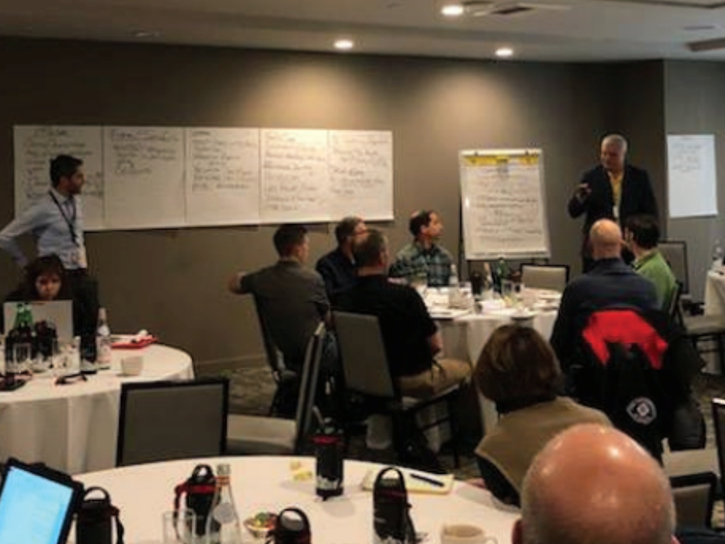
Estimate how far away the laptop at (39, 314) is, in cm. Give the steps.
Opposite edges: (4, 321), (73, 321)
Actual span: about 30.7 cm
Span in the image = 73 - 4 = 69 px
Focal length: about 1060 px
Depth = focal length * actual span / span in the image = 1060 * 30.7 / 69 = 471.6 cm
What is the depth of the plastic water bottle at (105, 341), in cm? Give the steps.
Opposite edges: (103, 307), (105, 368)
Actual span: about 27.5 cm
Span in the image = sqrt((105 - 103)^2 + (368 - 307)^2) = 61 px
Depth = focal length * actual span / span in the image = 1060 * 27.5 / 61 = 477.9 cm
